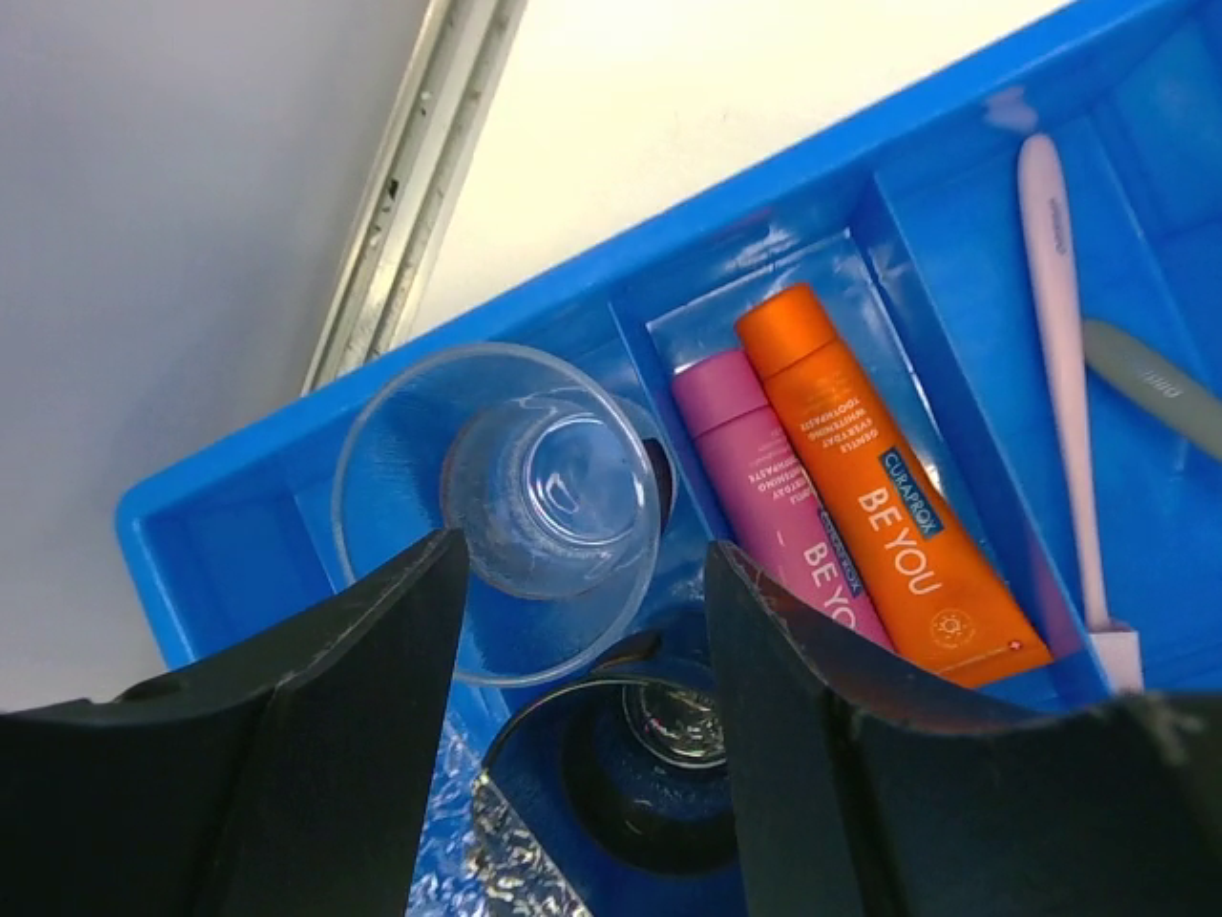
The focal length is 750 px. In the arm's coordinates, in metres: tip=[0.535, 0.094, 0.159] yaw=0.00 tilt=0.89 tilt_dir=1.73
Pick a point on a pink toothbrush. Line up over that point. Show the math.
Pink toothbrush: at (1041, 182)
Where the gripper would land: (667, 510)
Gap right in the image: about 0.121 m
Gap up in the image: about 0.109 m
Image right, in the arm's axes = (cos(yaw), sin(yaw)) = (cos(0.00), sin(0.00)) = (1.000, 0.000)
Image up, in the arm's axes = (-sin(yaw), cos(yaw)) = (0.000, 1.000)
Move = gap right * image right + gap up * image up = 0.121 * (1.000, 0.000) + 0.109 * (0.000, 1.000) = (0.121, 0.109) m
Target = tip + move = (0.535, 0.094) + (0.121, 0.109) = (0.656, 0.203) m
Length of the move = sqrt(0.121^2 + 0.109^2) = 0.163 m
Lined up before the move (within 0.02 m)? 0.163 >= 0.02, so no
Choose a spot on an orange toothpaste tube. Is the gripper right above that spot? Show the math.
Orange toothpaste tube: at (951, 619)
Where the gripper would land: (667, 510)
Gap right in the image: about 0.096 m
Gap up in the image: about -0.033 m
Image right, in the arm's axes = (cos(yaw), sin(yaw)) = (cos(0.00), sin(0.00)) = (1.000, 0.000)
Image up, in the arm's axes = (-sin(yaw), cos(yaw)) = (0.000, 1.000)
Move = gap right * image right + gap up * image up = 0.096 * (1.000, 0.000) + (-0.033) * (0.000, 1.000) = (0.096, -0.033) m
Target = tip + move = (0.535, 0.094) + (0.096, -0.033) = (0.631, 0.061) m
Length of the move = sqrt(0.096^2 + (-0.033)^2) = 0.102 m
Lined up (within 0.02 m)? 0.102 >= 0.02, so no
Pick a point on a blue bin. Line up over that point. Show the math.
Blue bin: at (888, 211)
Where the gripper would land: (667, 510)
Gap right in the image: about 0.068 m
Gap up in the image: about 0.088 m
Image right, in the arm's axes = (cos(yaw), sin(yaw)) = (cos(0.00), sin(0.00)) = (1.000, 0.000)
Image up, in the arm's axes = (-sin(yaw), cos(yaw)) = (0.000, 1.000)
Move = gap right * image right + gap up * image up = 0.068 * (1.000, 0.000) + 0.088 * (0.000, 1.000) = (0.068, 0.088) m
Target = tip + move = (0.535, 0.094) + (0.068, 0.088) = (0.603, 0.182) m
Length of the move = sqrt(0.068^2 + 0.088^2) = 0.111 m
Lined up before the move (within 0.02 m)? 0.111 >= 0.02, so no
